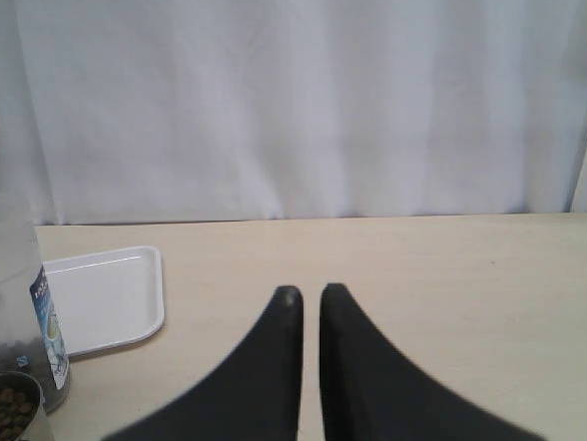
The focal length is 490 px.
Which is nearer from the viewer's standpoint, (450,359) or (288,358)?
(288,358)

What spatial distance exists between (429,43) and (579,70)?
0.184 meters

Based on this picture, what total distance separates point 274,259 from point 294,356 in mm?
517

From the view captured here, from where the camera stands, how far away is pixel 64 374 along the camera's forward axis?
15.90 inches

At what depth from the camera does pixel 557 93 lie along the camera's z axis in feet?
1.985

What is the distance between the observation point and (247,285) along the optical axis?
550 mm

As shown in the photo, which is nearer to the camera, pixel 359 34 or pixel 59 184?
pixel 359 34

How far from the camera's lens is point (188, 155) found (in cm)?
65.7

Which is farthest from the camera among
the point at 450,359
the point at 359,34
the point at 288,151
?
the point at 288,151

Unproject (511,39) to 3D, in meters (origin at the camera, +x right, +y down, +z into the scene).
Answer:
(0.255, -0.212, 0.577)

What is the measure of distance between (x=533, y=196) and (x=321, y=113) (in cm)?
31.3

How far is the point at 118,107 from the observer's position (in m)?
0.628

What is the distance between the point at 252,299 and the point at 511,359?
25.1 centimetres

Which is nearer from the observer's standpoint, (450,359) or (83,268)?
(450,359)

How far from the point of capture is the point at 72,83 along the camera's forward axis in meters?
0.614

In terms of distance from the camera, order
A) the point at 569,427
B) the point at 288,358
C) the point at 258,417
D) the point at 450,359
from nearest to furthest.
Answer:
the point at 258,417
the point at 288,358
the point at 569,427
the point at 450,359

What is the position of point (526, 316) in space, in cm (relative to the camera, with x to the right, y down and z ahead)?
(22.6, 9.3, 48.5)

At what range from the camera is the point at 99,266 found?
1.955 feet

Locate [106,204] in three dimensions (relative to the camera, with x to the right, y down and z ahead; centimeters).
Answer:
(-26.2, -2.2, 69.6)

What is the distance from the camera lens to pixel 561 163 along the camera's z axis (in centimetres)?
65.0

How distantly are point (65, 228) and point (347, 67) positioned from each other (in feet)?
1.448

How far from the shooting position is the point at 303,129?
2.088 ft

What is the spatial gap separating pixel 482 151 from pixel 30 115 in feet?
1.917
